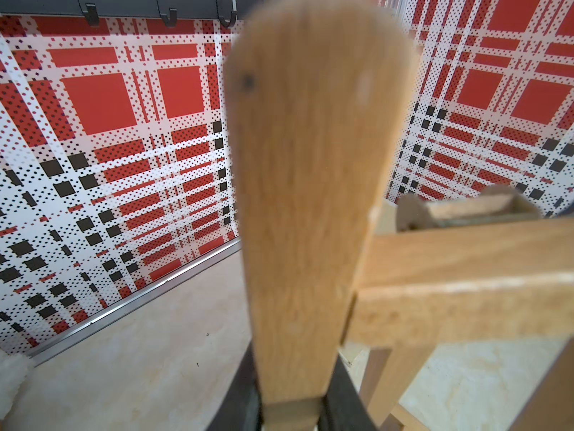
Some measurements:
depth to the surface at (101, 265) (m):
0.462
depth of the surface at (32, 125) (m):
0.304
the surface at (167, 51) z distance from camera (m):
0.358
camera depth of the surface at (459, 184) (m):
0.664
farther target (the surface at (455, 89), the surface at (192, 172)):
surface at (455, 89)
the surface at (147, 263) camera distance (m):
0.531
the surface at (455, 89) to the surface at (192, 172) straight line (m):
0.651
